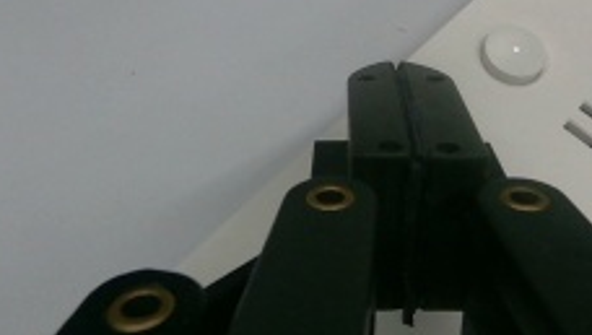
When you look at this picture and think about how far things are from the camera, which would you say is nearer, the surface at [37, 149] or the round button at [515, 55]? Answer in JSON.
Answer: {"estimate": "round button at [515, 55]"}
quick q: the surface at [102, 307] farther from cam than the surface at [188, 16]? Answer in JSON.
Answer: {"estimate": false}
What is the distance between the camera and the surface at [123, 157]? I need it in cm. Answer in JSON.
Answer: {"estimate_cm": 15.2}
